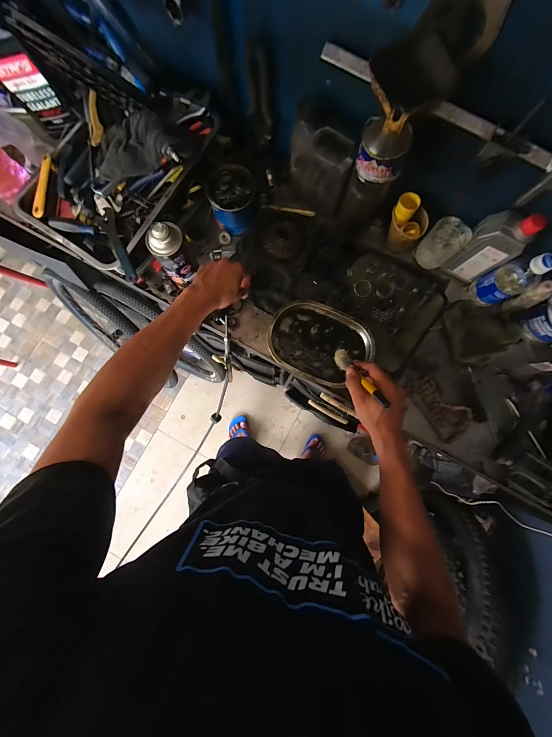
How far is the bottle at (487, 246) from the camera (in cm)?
53.6
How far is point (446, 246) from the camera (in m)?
0.549
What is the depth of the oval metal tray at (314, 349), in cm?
58.6
